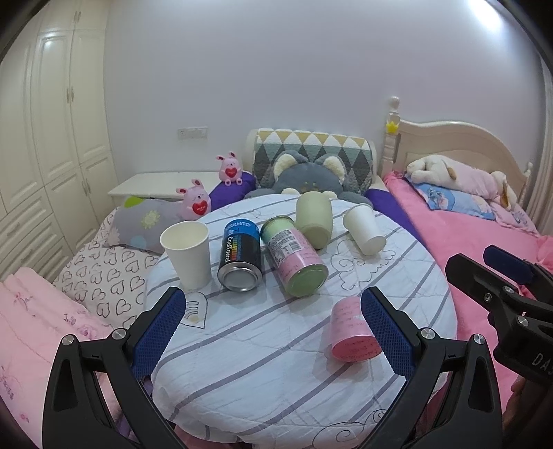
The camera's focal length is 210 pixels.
Filling the blank in 'the pale green cup at (313, 219) is to the ___ of the white paper cup at (187, 254)', which word makes it false, right or left? Left
Would it be incorrect to say the dark blue can at (240, 255) sits farther from the lens than the pink cup at (350, 330)? No
If the photo is revealed on screen with an upward wipe, which of the dark blue can at (240, 255) or the pink cup at (350, 330) shows up first? The pink cup
A person faces the camera. To push the white paper cup at (187, 254) toward the pink cup at (350, 330), which way should they slide it, their left or right? Left
